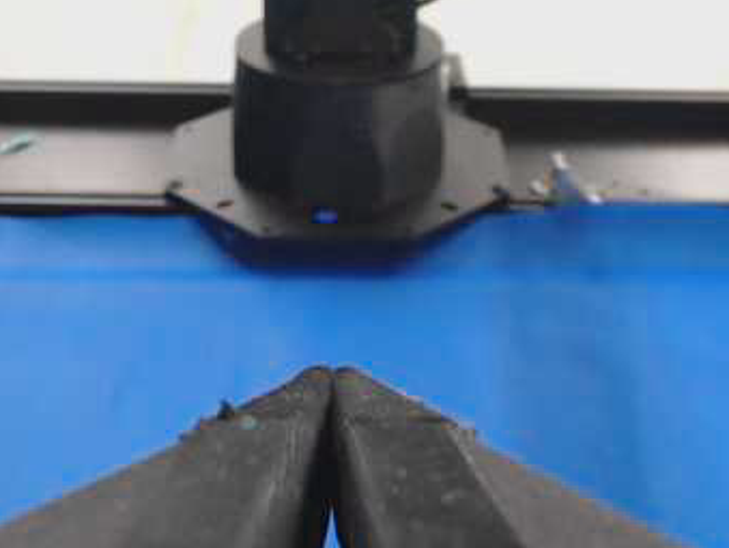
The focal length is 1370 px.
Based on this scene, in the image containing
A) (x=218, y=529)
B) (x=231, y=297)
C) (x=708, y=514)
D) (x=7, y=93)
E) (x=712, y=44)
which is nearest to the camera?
(x=218, y=529)

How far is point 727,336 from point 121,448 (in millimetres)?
316

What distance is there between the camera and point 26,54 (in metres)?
2.46

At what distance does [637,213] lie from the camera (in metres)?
0.78

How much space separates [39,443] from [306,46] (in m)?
0.27

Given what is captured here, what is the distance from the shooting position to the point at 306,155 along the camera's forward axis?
0.76 m

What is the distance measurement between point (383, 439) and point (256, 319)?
58.2 centimetres

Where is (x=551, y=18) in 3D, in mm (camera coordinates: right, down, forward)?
(337, -461, 2513)

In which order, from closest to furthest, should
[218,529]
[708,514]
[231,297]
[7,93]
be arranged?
1. [218,529]
2. [708,514]
3. [231,297]
4. [7,93]

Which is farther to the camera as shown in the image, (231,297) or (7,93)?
(7,93)

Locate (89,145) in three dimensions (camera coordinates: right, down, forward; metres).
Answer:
(-0.179, -0.084, 0.891)

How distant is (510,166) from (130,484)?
0.77 meters

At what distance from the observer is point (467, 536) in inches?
4.03

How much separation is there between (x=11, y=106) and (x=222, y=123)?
6.50 inches

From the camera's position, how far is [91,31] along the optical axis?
2.57 metres

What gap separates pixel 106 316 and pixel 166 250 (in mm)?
69

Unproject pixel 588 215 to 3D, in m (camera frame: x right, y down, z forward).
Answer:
(0.126, -0.032, 0.779)

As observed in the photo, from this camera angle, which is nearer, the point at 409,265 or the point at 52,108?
the point at 409,265

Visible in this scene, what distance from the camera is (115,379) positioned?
661 millimetres

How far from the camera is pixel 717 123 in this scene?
93.5 centimetres

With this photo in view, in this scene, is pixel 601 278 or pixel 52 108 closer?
pixel 601 278

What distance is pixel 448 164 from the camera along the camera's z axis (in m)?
0.82

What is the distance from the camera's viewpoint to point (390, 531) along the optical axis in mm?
106
